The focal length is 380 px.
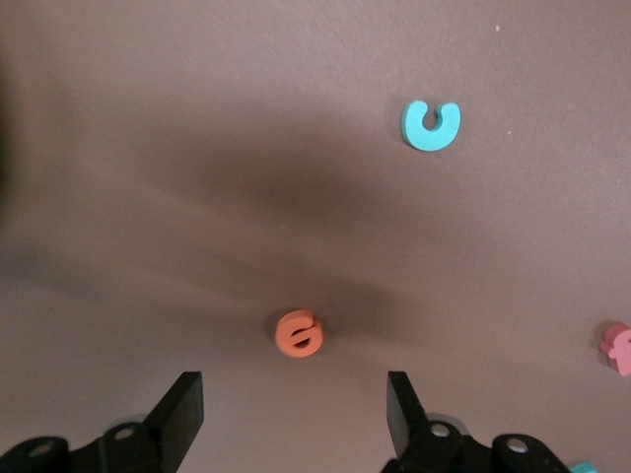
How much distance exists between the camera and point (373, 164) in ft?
0.595

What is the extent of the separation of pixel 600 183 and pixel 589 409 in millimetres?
150

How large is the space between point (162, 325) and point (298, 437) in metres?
0.113

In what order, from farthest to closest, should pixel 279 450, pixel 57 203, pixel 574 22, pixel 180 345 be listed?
1. pixel 279 450
2. pixel 180 345
3. pixel 57 203
4. pixel 574 22

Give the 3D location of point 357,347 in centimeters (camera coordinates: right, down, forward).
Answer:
(2.2, 6.1, 22.0)

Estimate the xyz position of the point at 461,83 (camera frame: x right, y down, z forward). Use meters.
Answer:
(0.064, -0.070, 0.169)

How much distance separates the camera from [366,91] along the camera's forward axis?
0.556 ft

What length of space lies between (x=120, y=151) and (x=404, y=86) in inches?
5.24

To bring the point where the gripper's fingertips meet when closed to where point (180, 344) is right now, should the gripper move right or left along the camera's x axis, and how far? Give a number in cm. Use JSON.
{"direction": "left", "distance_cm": 6.8}

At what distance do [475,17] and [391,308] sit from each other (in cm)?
14.4

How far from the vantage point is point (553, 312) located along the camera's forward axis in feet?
0.704

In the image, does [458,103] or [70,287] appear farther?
[70,287]

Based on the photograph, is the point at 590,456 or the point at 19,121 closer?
the point at 19,121

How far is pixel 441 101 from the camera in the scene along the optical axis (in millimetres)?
172

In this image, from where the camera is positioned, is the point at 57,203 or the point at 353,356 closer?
the point at 57,203

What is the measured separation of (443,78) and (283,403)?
19.9 centimetres

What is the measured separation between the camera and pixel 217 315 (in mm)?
210

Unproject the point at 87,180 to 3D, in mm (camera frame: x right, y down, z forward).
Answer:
(-110, -29, 181)

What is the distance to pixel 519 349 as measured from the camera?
0.223 metres

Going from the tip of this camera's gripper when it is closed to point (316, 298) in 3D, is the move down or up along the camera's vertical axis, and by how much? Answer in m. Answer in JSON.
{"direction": "up", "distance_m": 0.031}

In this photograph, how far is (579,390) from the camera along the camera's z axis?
0.775 ft

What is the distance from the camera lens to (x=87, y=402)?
0.754ft

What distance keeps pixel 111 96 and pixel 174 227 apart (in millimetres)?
64

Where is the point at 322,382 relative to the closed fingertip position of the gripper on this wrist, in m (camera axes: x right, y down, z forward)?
(0.013, 0.023, 0.064)

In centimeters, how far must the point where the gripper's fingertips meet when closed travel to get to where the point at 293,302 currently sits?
5.2

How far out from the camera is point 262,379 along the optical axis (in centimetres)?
22.6

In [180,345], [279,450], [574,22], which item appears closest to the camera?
[574,22]
